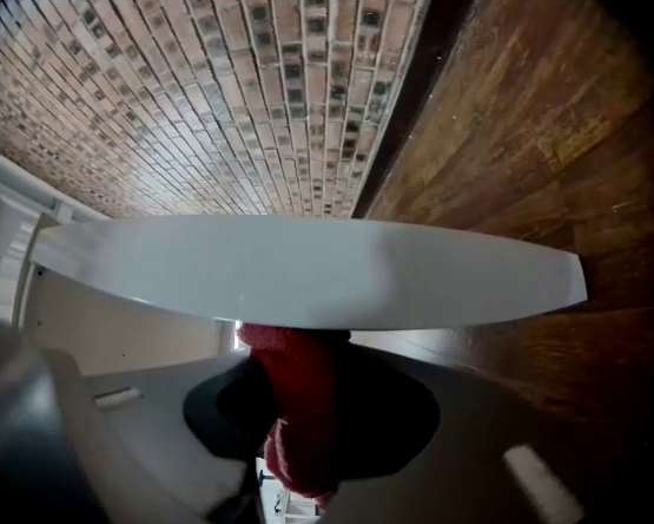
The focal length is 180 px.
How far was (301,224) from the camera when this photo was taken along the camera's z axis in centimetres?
7.5

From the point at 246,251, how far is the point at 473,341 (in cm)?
39.9

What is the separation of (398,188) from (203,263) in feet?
2.351

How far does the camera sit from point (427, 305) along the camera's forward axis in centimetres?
7.4

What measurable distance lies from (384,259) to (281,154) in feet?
2.396

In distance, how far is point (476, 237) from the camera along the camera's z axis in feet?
0.270

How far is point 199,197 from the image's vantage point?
92.0 centimetres

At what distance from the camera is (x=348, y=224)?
0.263 ft

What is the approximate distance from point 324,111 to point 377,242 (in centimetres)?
58.1

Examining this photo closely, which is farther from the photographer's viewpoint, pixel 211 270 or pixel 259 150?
pixel 259 150

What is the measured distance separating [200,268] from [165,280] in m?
0.023

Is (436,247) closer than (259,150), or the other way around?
(436,247)

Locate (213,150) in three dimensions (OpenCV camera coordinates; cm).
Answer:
(-45.9, -45.8, 57.5)

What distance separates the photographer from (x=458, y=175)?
0.318 meters

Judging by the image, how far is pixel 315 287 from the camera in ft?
0.260

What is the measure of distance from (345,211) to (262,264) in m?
1.098

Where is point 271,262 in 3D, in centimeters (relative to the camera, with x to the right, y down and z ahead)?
(-2.6, 0.0, 8.0)

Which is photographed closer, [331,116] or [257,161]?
[331,116]

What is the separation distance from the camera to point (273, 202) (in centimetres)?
102.1

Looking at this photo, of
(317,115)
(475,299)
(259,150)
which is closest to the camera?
(475,299)

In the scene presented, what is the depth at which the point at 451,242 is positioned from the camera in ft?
0.263

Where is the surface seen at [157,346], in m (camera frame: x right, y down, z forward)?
(-0.585, 0.303, 0.438)

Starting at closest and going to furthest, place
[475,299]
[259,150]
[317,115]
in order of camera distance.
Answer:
1. [475,299]
2. [317,115]
3. [259,150]
